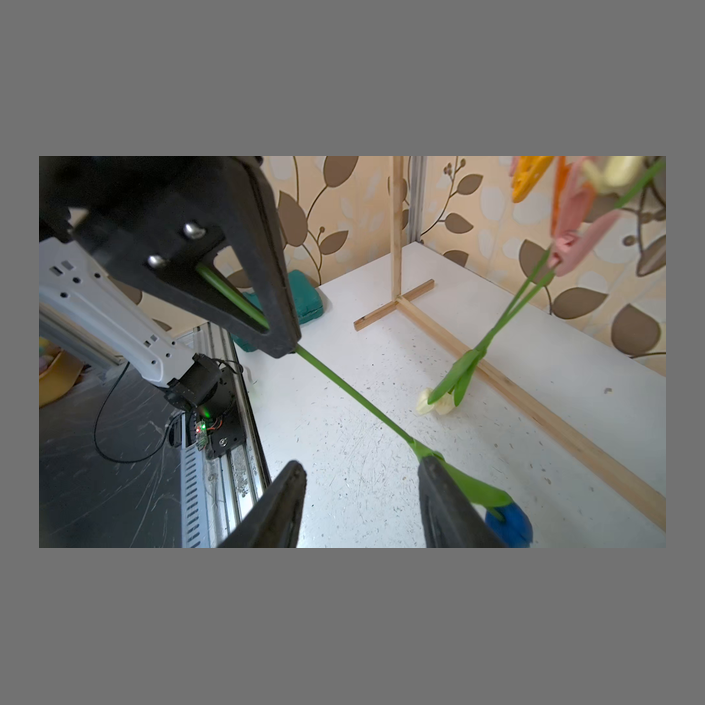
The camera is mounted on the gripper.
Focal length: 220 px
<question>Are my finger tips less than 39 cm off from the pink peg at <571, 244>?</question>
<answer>Yes.</answer>
